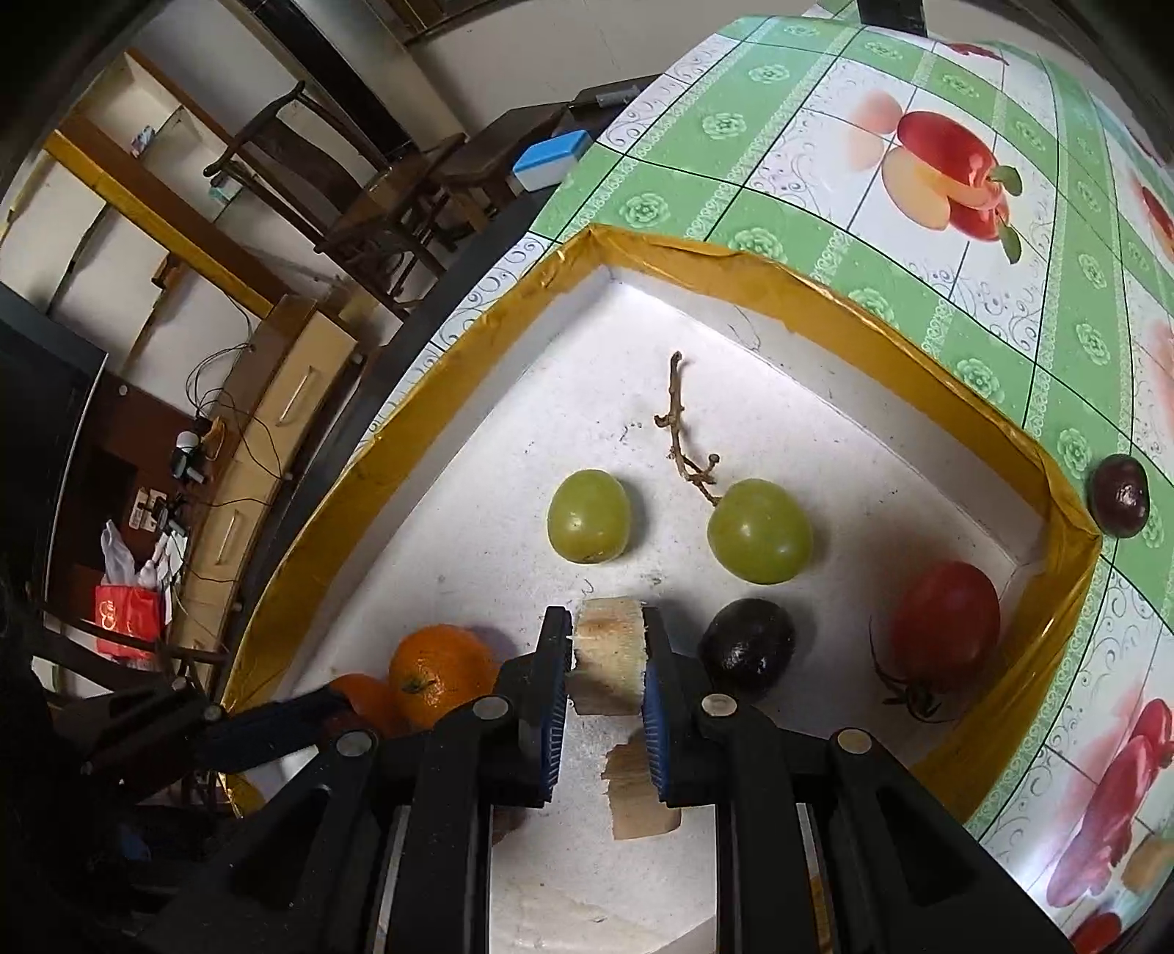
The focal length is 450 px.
Operator: Give an estimate of the distance between the dark round fruit seen at (748, 643) and the red tomato seen at (947, 617).
Robot: ~5.1 centimetres.
Operator: Give an estimate of the distance between the bare grape stem seen at (695, 475) and the pale fruit chunk seen at (605, 684).
Robot: ~6.6 centimetres.
Operator: I'd like the distance from the camera to the red tomato seen at (947, 617).
Robot: ~8.1 centimetres.
Operator: Would you mind estimating how wide the pale fruit chunk seen at (605, 684) is?
Robot: ~1.7 centimetres.
Operator: The bare grape stem vs the pale fruit chunk seen at (605, 684), which is nearer the lens?
Robot: The pale fruit chunk.
